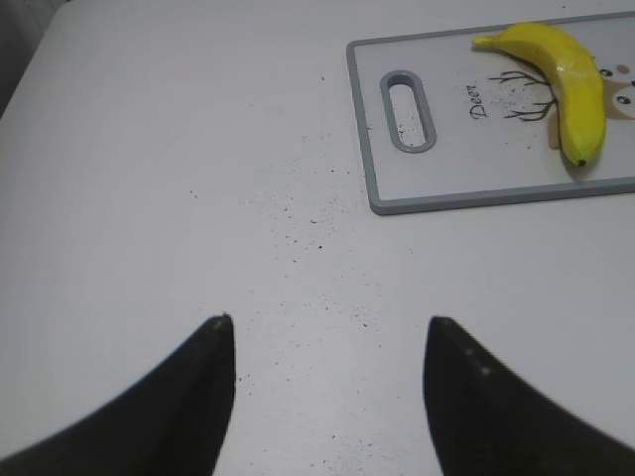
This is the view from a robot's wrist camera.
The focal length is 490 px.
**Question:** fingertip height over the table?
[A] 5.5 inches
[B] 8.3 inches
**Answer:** B

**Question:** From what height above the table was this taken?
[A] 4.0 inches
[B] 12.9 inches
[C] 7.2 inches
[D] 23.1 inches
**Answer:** B

